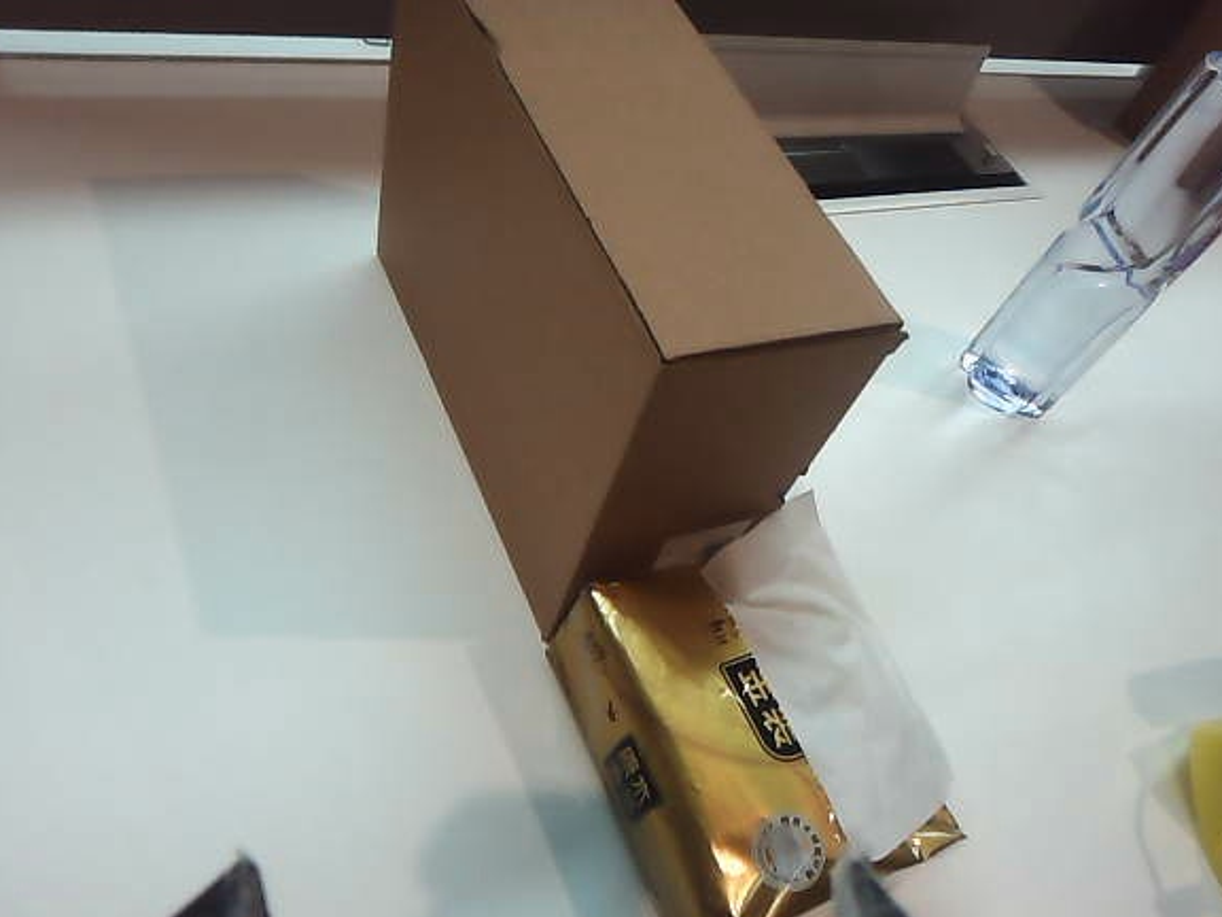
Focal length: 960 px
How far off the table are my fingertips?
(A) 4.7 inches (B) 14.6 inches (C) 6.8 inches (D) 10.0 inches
(D) 10.0 inches
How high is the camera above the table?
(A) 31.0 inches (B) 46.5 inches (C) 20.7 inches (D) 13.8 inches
(D) 13.8 inches
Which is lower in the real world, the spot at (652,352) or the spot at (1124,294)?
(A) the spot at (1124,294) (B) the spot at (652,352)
(A) the spot at (1124,294)
